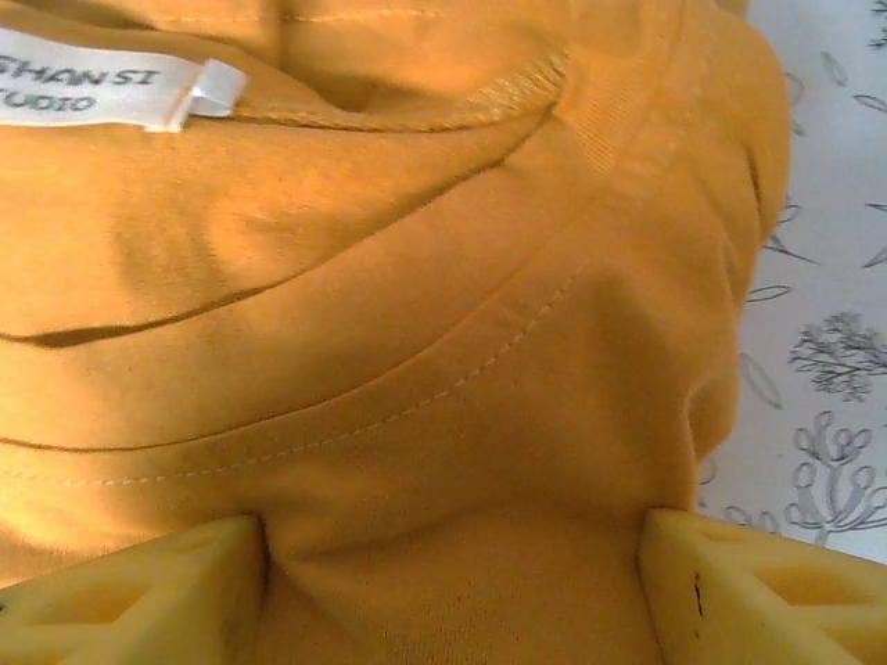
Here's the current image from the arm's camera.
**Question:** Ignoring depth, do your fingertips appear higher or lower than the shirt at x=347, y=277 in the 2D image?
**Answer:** The fingertips are lower in the 2D image.

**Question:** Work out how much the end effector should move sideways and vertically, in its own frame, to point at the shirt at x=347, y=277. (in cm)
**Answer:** Go 1.7 centimeters left and 4.3 centimeters up.

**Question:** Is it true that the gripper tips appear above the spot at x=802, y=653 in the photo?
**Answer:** Yes.

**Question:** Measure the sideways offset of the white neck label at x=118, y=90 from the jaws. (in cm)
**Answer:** My estimate is 5.7 centimeters left.

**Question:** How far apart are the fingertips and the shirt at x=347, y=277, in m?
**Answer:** About 0.048 meters from the shirt at x=347, y=277.

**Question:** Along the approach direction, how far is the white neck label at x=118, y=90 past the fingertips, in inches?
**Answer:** It's 1.2 inches.

